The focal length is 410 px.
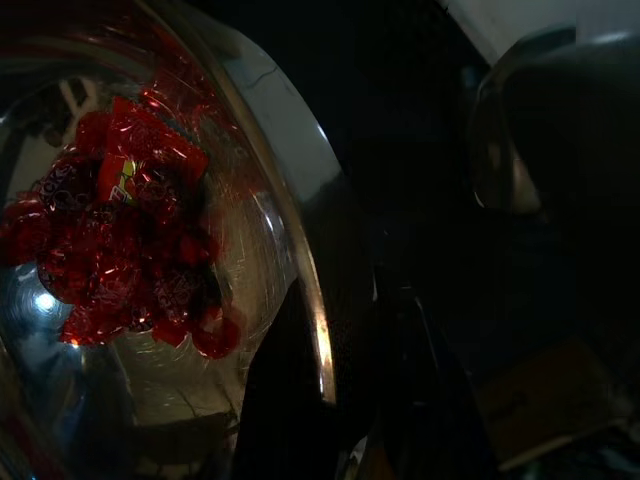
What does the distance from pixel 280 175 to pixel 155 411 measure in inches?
5.64

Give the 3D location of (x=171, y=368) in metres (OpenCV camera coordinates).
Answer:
(-0.061, 0.052, 0.163)

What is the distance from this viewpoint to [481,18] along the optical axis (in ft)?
1.862

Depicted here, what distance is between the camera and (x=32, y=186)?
0.167 metres

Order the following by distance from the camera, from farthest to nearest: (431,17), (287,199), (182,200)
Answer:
(431,17), (182,200), (287,199)

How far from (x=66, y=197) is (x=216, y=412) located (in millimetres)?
98

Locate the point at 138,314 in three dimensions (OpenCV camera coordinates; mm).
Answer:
(-69, 28, 152)

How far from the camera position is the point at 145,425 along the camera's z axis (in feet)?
0.543

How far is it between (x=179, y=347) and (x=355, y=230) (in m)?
0.114

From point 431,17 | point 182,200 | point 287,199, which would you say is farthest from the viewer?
point 431,17

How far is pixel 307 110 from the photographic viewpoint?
76mm

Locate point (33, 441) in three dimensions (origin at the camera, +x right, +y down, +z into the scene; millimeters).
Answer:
(-119, 83, 167)

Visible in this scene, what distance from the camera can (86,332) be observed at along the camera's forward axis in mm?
161

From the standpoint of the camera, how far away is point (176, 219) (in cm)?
14.2

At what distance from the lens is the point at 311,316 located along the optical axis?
6.8 cm

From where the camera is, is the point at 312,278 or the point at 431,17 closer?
the point at 312,278

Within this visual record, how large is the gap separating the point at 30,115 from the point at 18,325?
3.43 inches

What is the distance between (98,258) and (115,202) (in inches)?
0.84

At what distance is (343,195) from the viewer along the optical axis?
7.4 centimetres

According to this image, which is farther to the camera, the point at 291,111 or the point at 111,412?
the point at 111,412

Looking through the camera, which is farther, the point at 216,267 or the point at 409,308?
the point at 216,267

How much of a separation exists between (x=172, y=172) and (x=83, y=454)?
12.3 cm

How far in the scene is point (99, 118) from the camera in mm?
146
